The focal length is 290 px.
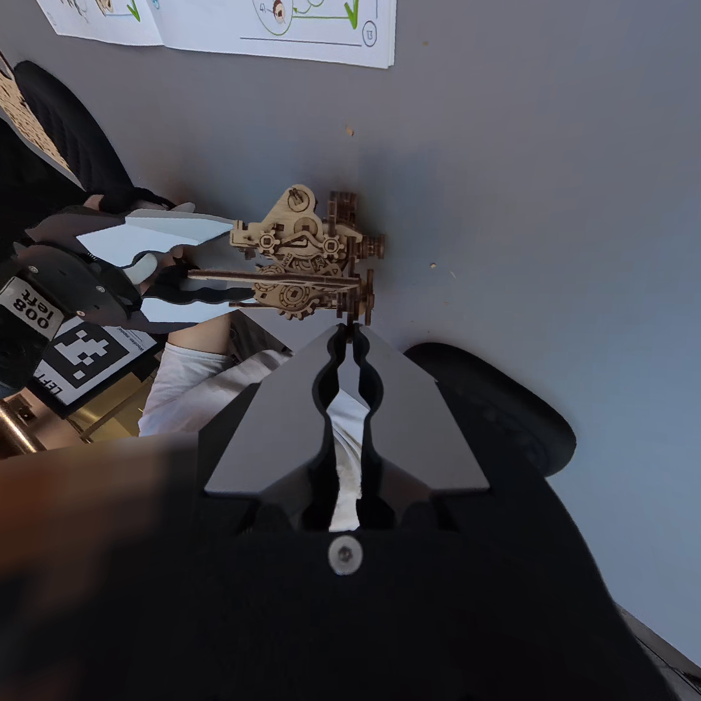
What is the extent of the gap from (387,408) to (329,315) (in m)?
0.18

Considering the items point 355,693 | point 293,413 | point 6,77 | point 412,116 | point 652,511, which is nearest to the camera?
point 355,693

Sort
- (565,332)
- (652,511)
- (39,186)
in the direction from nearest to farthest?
(565,332), (652,511), (39,186)

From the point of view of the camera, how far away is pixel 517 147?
10.1cm

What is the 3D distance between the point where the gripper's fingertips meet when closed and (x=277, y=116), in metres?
0.12

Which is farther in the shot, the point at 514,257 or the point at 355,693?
the point at 514,257

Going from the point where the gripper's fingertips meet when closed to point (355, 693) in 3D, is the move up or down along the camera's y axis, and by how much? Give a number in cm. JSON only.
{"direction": "down", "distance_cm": 5.7}

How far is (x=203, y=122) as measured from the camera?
192mm

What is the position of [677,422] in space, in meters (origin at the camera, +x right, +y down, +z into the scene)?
(0.146, 0.032, 0.131)

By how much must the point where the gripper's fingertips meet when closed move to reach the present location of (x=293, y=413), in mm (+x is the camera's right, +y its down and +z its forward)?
(-15, 31, -69)

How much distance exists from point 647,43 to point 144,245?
0.24 meters

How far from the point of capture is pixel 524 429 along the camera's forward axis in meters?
0.17

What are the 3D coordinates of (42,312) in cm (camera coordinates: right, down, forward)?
(-22.3, -2.7, 21.3)

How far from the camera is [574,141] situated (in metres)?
0.09

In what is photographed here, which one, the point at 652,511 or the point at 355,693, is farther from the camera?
the point at 652,511

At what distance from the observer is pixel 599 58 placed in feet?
0.26

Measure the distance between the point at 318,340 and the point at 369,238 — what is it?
0.226 ft

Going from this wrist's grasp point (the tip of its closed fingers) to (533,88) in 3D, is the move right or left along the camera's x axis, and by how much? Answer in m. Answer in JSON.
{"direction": "right", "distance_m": 0.057}

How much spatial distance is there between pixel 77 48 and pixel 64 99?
0.08 m

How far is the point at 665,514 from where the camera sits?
173 millimetres

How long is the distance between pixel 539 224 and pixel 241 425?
128mm

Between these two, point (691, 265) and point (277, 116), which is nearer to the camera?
point (691, 265)

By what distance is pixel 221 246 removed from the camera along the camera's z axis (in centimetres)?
30.2

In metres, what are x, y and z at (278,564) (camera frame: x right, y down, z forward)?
(-0.012, 0.036, 0.049)

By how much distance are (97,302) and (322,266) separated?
19.5 cm

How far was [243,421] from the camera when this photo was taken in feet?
0.27

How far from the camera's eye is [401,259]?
167 mm
